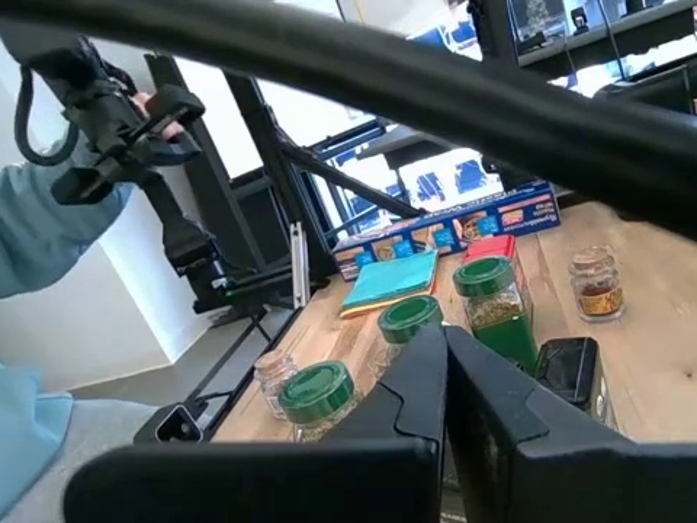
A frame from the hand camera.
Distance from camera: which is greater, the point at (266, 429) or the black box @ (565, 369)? I think the point at (266, 429).
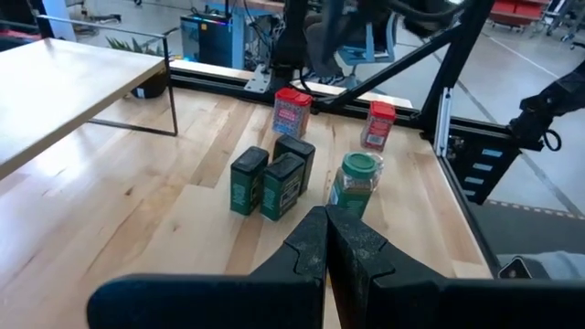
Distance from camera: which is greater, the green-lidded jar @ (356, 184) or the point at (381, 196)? I think the point at (381, 196).
